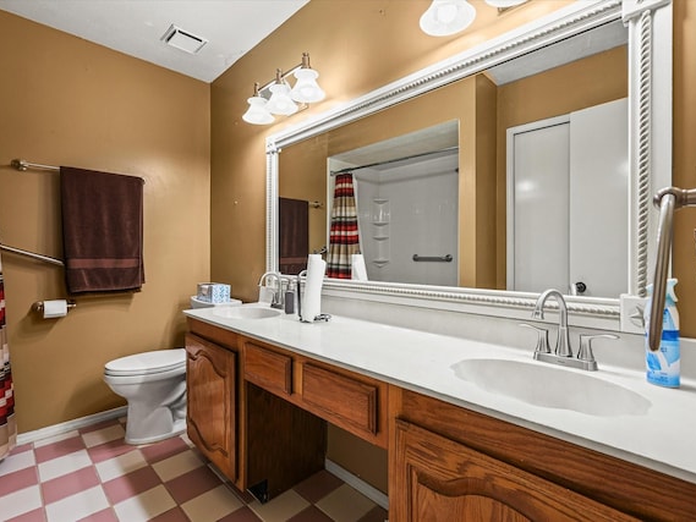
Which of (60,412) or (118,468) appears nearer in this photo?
(118,468)

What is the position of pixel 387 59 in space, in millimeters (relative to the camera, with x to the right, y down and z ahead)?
(172, -885, 1609)

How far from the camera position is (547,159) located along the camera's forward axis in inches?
45.5

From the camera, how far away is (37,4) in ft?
6.49

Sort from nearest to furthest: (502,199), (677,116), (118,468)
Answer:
(677,116) < (502,199) < (118,468)

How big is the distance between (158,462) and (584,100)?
2413 mm

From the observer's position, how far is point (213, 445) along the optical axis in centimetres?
169

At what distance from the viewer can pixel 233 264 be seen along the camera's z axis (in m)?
2.63

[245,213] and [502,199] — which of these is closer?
[502,199]

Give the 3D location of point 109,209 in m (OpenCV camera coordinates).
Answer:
(-1.51, -0.33, 2.34)

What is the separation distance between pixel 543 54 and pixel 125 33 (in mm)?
2358

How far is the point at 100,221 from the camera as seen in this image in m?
2.31

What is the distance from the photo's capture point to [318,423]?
182 cm

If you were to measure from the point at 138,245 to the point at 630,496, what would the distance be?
2663mm

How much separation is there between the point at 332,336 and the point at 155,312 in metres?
1.80

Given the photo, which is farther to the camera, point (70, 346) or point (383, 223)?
point (70, 346)

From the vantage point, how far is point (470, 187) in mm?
1325

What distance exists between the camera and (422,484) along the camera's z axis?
84cm

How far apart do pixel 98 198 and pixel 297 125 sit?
1.35 m

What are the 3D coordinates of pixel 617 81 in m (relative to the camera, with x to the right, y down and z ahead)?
(0.75, -0.50, 1.02)

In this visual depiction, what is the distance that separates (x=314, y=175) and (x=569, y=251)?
131 centimetres

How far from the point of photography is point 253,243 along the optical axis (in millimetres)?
2429

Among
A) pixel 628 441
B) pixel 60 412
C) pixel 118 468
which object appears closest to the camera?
pixel 628 441
